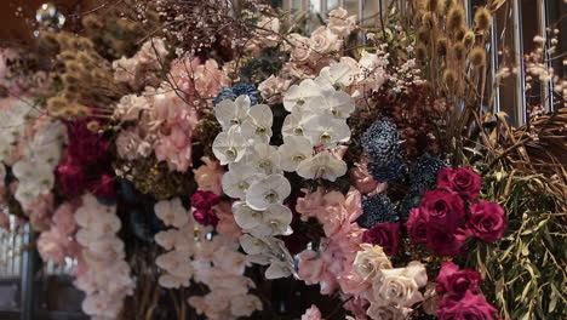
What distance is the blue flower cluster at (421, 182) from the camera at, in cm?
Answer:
about 216.6 centimeters
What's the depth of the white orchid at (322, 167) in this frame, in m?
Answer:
about 2.165 meters
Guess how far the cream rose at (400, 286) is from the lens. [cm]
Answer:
about 202.3 centimeters
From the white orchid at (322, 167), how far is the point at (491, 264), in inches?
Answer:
about 13.9 inches
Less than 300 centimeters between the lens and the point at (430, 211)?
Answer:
yep
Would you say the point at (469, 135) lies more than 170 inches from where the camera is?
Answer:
nope
